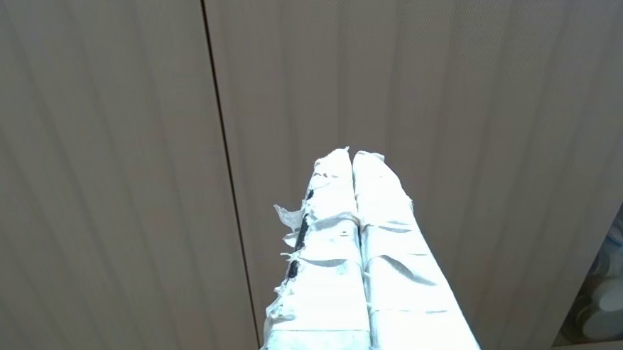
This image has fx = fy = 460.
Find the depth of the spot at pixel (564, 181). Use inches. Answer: 18.3 in
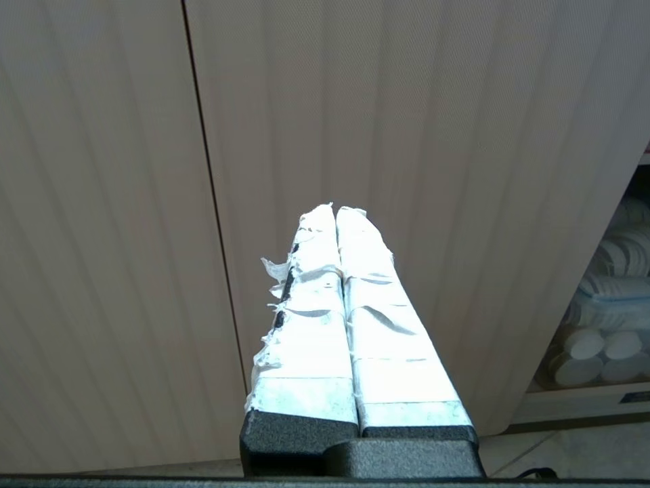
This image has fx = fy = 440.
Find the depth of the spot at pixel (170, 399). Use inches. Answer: 22.9 in
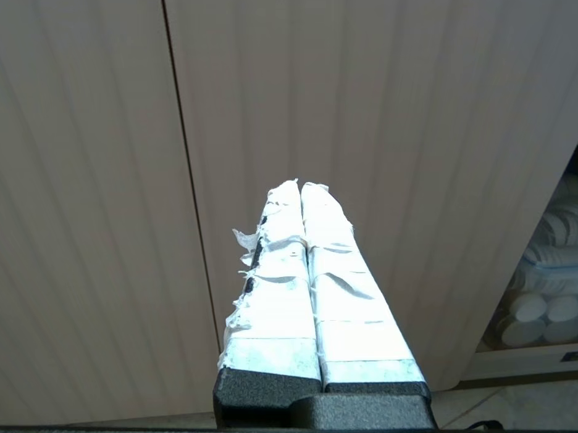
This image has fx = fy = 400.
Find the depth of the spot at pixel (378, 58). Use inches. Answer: 14.0 in
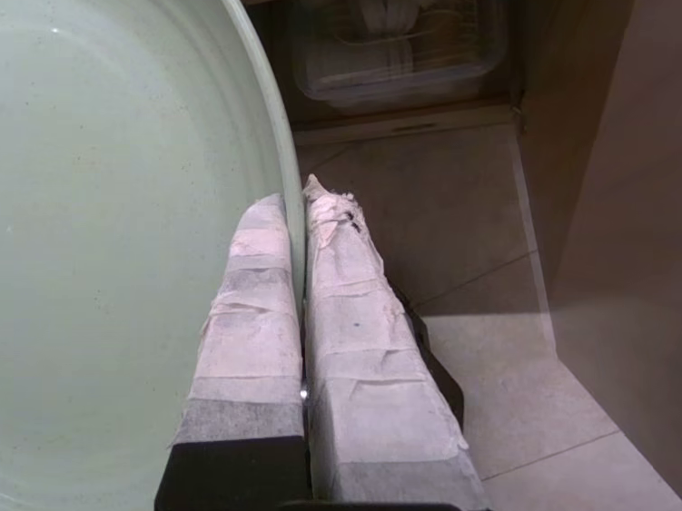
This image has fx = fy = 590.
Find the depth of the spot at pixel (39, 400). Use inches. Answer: 7.3 in
